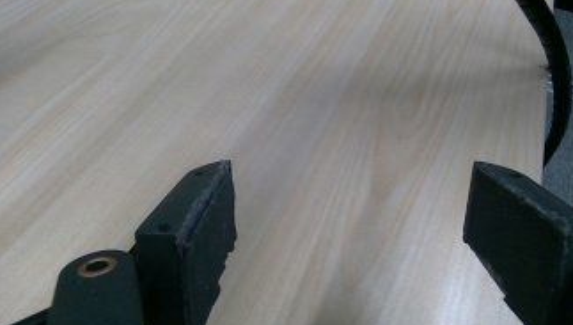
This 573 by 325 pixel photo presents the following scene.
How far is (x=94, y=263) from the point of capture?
0.07 meters

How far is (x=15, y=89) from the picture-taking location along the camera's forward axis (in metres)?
0.20

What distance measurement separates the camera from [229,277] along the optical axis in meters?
0.15

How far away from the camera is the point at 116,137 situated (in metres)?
0.18

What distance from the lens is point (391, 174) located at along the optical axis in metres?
0.17

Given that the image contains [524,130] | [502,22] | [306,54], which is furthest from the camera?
[502,22]

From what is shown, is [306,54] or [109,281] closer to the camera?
[109,281]

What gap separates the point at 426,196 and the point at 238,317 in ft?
0.31

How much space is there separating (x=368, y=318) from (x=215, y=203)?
0.08 meters

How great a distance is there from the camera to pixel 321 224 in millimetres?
159

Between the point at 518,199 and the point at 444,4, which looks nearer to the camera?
the point at 518,199

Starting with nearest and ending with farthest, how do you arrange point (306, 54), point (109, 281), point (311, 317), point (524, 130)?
point (109, 281), point (311, 317), point (524, 130), point (306, 54)

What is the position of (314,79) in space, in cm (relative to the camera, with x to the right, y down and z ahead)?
(1.6, -4.5, 20.9)

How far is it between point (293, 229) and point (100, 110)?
4.36 inches

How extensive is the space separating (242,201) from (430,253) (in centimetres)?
8.1

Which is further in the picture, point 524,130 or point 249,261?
point 524,130

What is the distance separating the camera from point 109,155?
177mm

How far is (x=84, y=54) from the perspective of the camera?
21.4 cm

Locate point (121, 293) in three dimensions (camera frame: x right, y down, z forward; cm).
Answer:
(-2.6, 2.1, 6.2)

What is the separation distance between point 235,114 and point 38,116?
0.09m

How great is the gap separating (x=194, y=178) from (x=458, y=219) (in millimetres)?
120

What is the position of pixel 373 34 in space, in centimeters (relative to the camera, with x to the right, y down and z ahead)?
(5.4, -7.9, 23.4)

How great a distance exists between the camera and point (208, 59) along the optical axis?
21.5 centimetres
